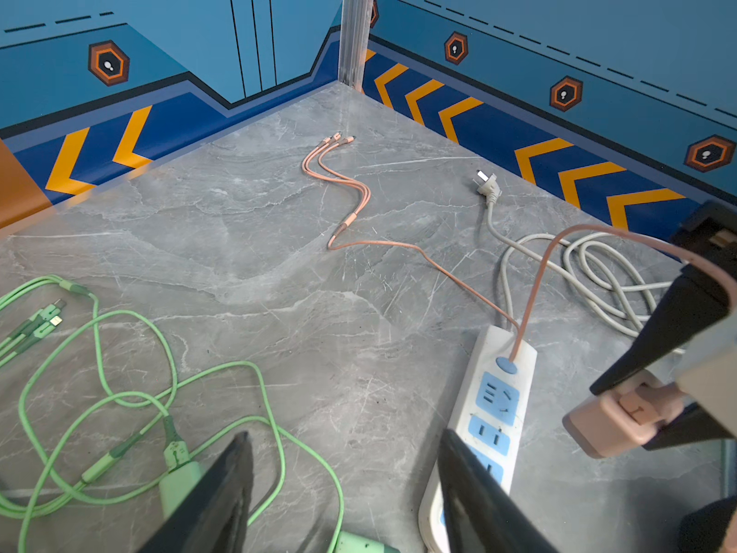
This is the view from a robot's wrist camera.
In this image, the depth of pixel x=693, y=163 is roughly 46.9 centimeters.
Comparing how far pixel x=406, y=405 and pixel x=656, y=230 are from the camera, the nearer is pixel x=406, y=405.
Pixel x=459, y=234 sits 44.4 centimeters from the camera.
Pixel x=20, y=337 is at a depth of 26.1 centimeters.
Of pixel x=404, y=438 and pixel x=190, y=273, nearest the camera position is pixel x=404, y=438.
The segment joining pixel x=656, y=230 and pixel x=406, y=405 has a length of 53.1 centimeters.
